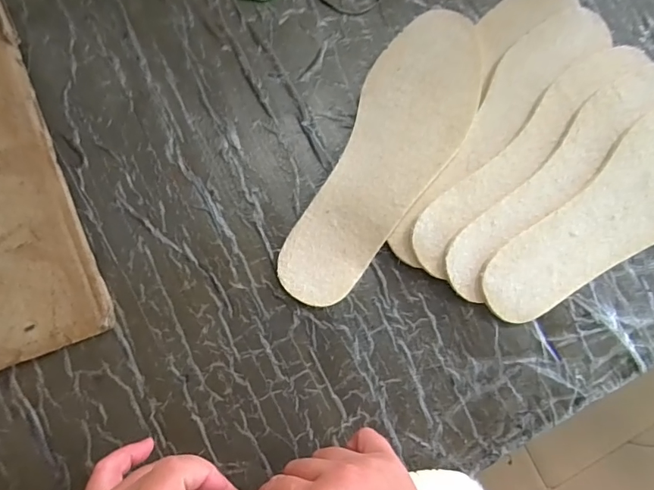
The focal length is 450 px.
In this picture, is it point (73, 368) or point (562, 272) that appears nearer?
point (73, 368)

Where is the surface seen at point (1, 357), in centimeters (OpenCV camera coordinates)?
(-23.6, 8.2, 32.3)

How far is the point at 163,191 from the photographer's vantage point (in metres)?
0.363

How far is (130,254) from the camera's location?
0.352 meters

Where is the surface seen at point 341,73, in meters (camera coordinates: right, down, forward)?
(0.012, -0.148, 0.391)

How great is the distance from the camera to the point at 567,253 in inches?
14.56

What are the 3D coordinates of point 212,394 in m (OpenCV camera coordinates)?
(-0.088, 0.115, 0.341)

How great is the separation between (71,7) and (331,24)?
0.215 m

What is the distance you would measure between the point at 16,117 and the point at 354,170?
25.9 centimetres

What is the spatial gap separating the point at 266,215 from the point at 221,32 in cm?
16.2

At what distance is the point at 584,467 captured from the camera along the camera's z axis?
3.685 ft

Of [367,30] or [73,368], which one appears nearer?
[73,368]

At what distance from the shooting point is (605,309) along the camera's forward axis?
1.229ft

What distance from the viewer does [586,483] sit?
112.4 centimetres

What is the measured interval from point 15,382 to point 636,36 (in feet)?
1.982

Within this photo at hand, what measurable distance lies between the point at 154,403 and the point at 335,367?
140 millimetres

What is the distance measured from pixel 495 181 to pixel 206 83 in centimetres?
25.2

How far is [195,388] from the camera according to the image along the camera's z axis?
34.1 cm

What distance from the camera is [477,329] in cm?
36.4

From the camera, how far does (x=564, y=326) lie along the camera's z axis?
37.0 centimetres

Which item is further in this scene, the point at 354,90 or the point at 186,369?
the point at 354,90
